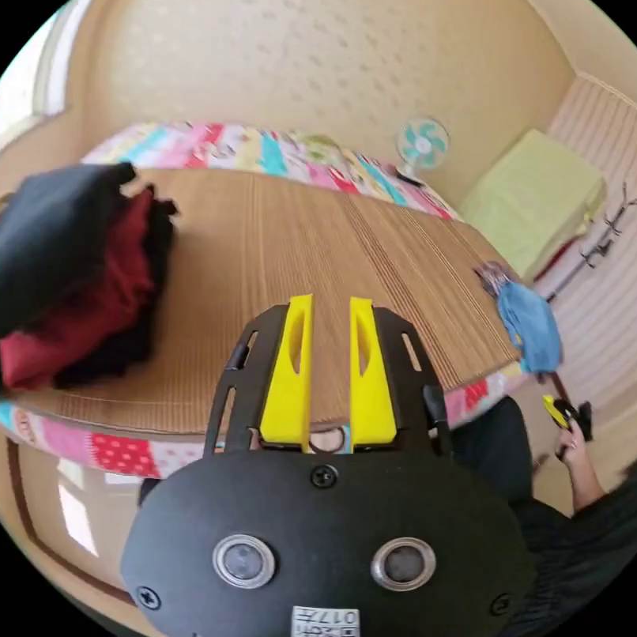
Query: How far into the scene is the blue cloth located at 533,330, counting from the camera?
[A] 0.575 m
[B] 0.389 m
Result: A
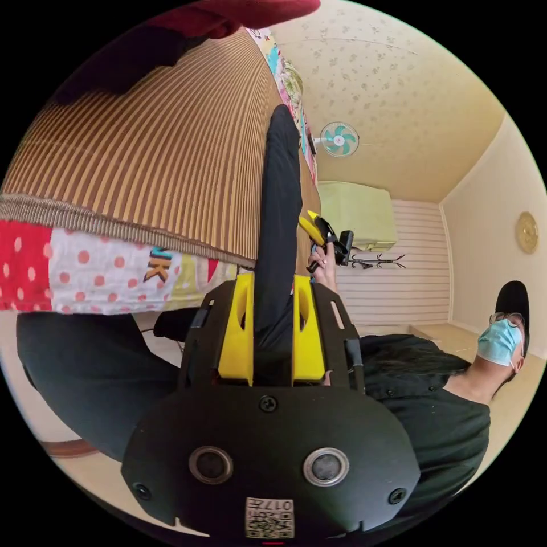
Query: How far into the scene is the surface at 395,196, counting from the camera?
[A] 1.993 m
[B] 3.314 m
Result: A
